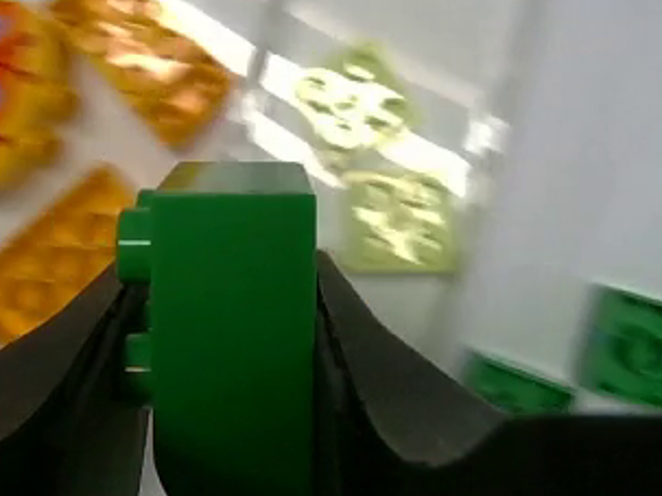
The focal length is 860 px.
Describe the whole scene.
A close-up view shows a green plastic brick with studs between dark gripper fingers. Behind it, blurry orange, pale yellow-green and green studded bricks lie on light surfaces, with the pale yellow-green ones in what looks like a clear compartment.
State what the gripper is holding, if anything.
The gripper appears to be holding a green studded plastic brick.
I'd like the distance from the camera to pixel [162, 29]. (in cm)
26.2
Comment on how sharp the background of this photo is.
The background is blurry and out of focus, with some bright glare.
